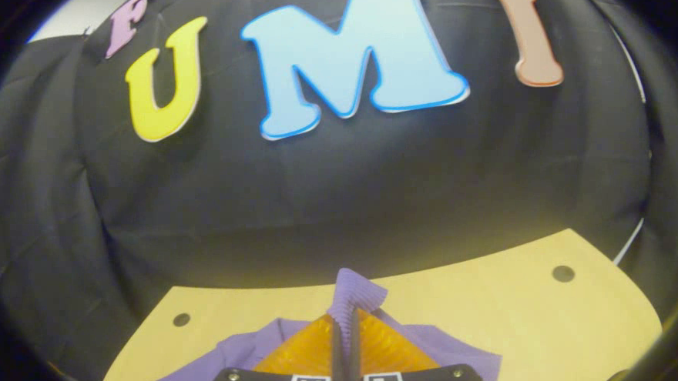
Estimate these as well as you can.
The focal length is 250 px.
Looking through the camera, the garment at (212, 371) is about 25 centimetres away.
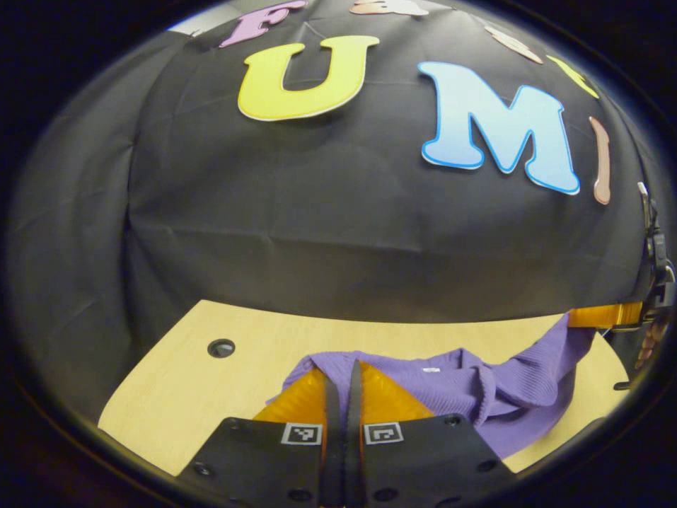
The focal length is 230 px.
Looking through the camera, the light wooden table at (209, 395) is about 25 centimetres away.
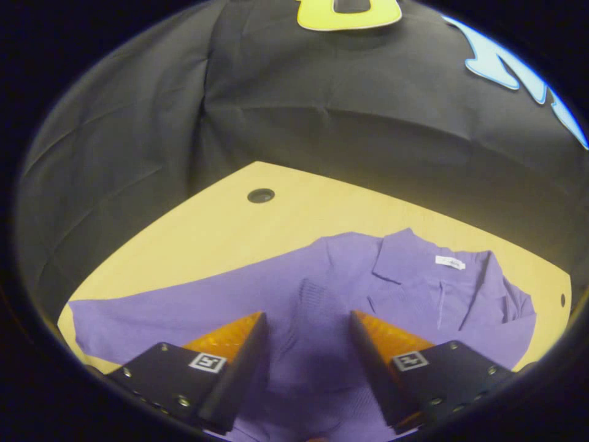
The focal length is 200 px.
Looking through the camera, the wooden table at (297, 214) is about 33 centimetres away.
